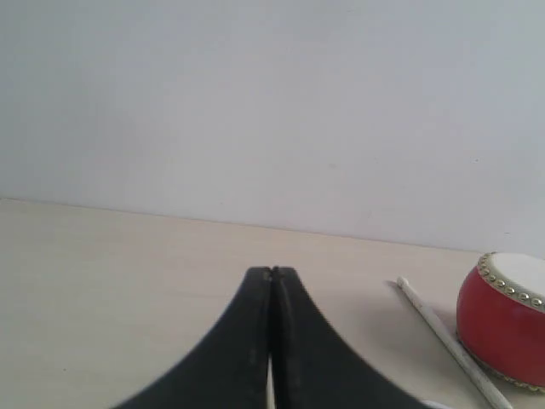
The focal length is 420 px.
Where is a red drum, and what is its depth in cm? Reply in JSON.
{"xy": [500, 310], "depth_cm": 40.0}
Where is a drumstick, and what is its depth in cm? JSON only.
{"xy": [475, 374], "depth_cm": 43.2}
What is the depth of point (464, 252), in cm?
73.6
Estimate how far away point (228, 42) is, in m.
0.612
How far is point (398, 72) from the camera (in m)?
0.634
